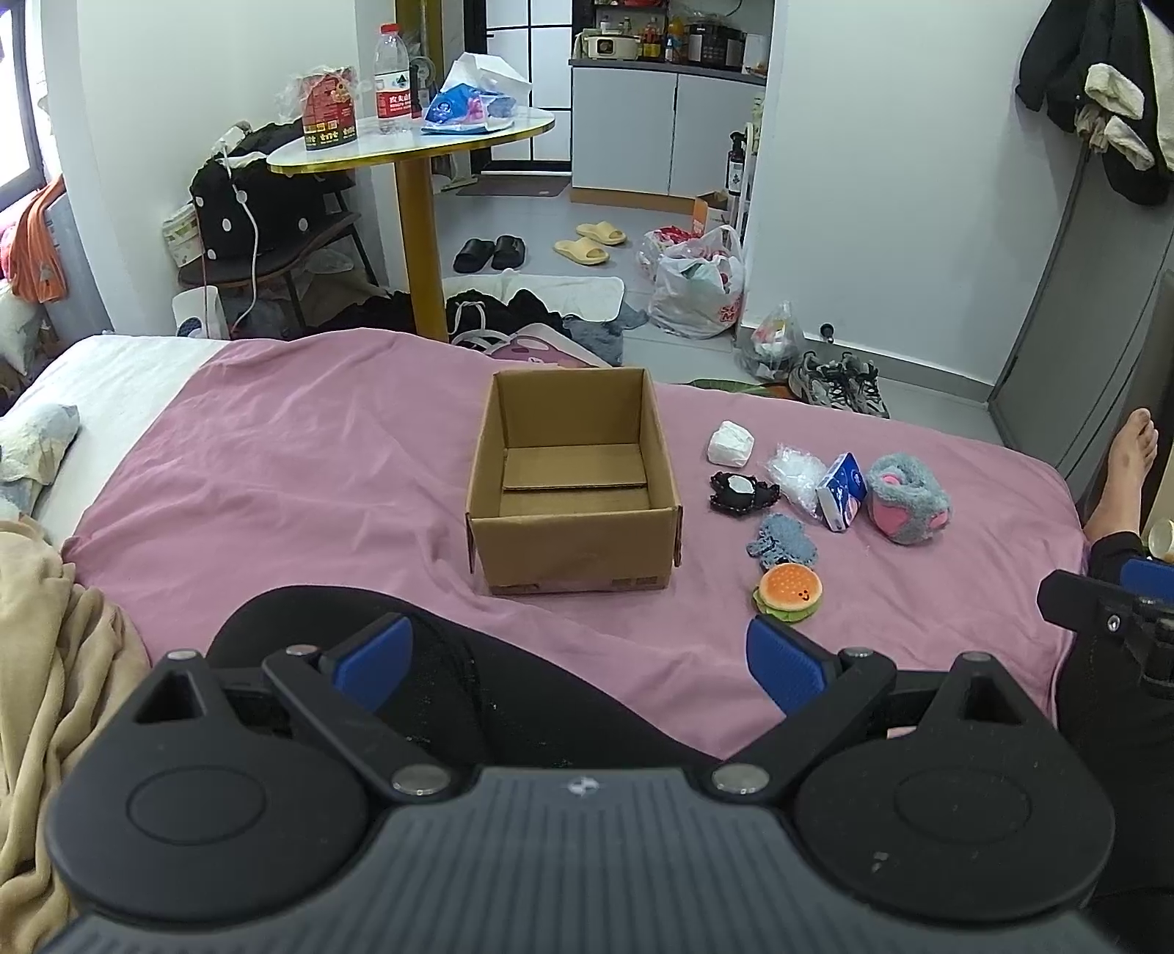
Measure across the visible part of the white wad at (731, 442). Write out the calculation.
Real size ≈ 4.8 cm
Opposite edges: (722, 466), (739, 425)
Size in pixels = √((739 − 722)² + (466 − 425)²) = 44 px
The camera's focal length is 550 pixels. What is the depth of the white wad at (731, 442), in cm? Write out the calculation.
Depth = focal length × real size / size in pixels = 550 × 4.8 / 44 = 60.0 cm
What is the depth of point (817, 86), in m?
1.01
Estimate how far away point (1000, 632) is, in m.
0.40
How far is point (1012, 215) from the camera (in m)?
1.02
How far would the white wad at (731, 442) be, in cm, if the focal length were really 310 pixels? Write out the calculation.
Depth = focal length × real size / size in pixels = 310 × 4.8 / 44 = 33.8 cm
